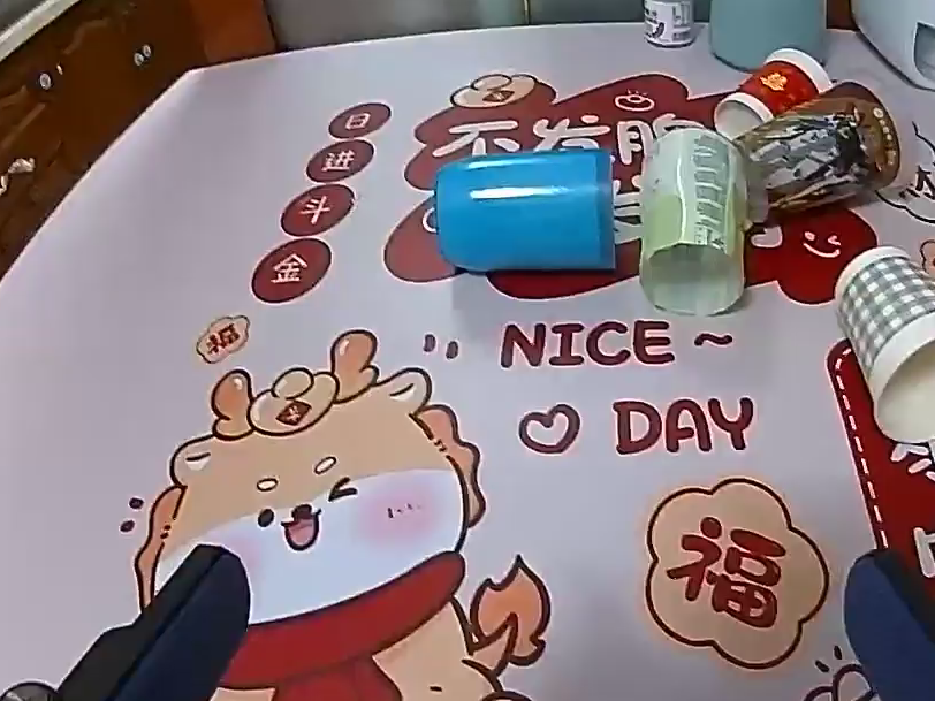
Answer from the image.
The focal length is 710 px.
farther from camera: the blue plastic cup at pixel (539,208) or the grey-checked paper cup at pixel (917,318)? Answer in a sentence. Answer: Out of the blue plastic cup at pixel (539,208) and the grey-checked paper cup at pixel (917,318), the one further from the camera is the blue plastic cup.
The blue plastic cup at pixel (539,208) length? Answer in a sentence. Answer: Tip to tip, the blue plastic cup at pixel (539,208) measures about 10.1 cm.
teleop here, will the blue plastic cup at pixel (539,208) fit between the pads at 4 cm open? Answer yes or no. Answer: no
